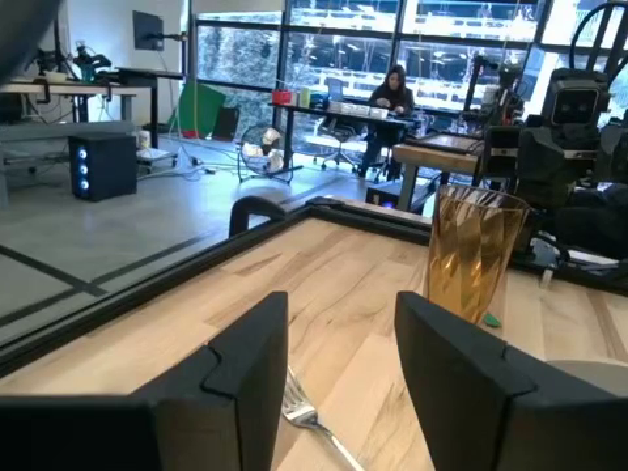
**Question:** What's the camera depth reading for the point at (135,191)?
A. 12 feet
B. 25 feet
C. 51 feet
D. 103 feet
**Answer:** A

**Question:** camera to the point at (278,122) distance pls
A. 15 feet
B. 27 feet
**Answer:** A

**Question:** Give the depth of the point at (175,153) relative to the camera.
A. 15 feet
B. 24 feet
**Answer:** A

